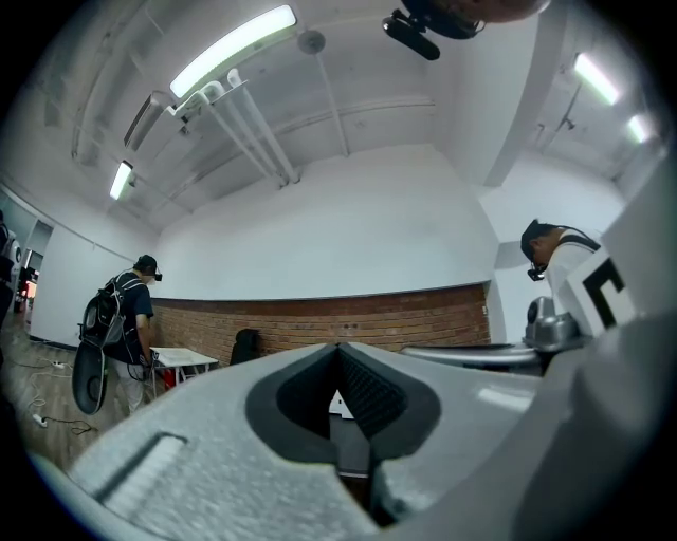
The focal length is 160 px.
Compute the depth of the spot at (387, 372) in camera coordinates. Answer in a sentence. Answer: From the lens, the spot at (387, 372) is about 0.07 m away.
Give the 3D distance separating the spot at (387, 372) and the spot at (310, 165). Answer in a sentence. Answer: Between the spot at (387, 372) and the spot at (310, 165), the distance is 2.26 m.
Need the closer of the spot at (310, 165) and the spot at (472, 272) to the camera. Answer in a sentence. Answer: Between the spot at (310, 165) and the spot at (472, 272), the lens is nearest to the spot at (472, 272).
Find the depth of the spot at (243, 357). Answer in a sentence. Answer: From the viewpoint of this photo, the spot at (243, 357) is 1.22 m away.
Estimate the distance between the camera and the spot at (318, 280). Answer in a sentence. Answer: The spot at (318, 280) appears at a camera distance of 1.28 m.
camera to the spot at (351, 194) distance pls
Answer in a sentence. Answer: Seen from the camera, the spot at (351, 194) lies at a depth of 1.50 m.
